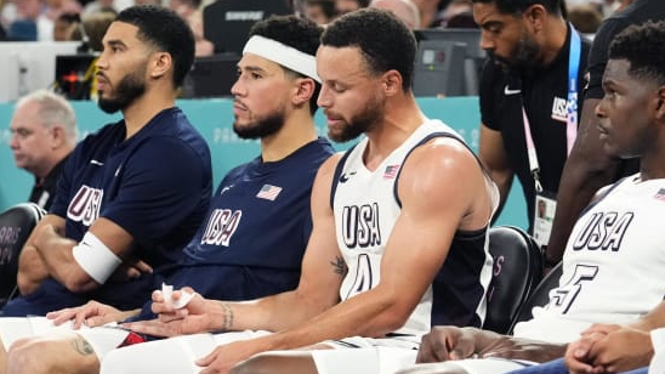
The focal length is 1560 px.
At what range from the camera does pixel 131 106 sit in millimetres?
6444

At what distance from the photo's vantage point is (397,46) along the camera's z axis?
527 centimetres

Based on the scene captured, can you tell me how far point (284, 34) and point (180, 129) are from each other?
2.16ft

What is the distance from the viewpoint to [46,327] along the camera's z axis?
593 centimetres

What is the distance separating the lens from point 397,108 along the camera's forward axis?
206 inches

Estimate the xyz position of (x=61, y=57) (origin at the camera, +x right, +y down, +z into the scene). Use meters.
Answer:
(-1.78, -0.85, 10.26)

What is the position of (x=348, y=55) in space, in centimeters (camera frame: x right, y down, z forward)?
(5, -44, 524)

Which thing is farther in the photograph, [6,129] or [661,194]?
[6,129]

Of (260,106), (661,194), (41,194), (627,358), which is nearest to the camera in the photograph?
(627,358)

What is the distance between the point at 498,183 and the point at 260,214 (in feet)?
4.43

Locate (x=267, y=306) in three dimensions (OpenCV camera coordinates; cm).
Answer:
(-22, 41, 540)

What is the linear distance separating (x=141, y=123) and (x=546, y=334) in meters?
2.45

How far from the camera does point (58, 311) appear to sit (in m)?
6.08

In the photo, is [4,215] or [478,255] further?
[4,215]

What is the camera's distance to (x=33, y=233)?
21.6 feet

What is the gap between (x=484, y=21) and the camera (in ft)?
20.1

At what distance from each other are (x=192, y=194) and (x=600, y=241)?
2.11 metres

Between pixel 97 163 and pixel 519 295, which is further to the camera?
pixel 97 163

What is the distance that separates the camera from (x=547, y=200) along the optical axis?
588cm

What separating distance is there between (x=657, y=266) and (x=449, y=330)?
2.01ft

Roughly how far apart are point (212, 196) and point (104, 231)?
50 cm

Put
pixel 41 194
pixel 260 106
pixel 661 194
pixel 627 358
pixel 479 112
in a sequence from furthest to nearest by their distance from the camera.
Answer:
pixel 41 194
pixel 479 112
pixel 260 106
pixel 661 194
pixel 627 358

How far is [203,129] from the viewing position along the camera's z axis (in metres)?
8.52
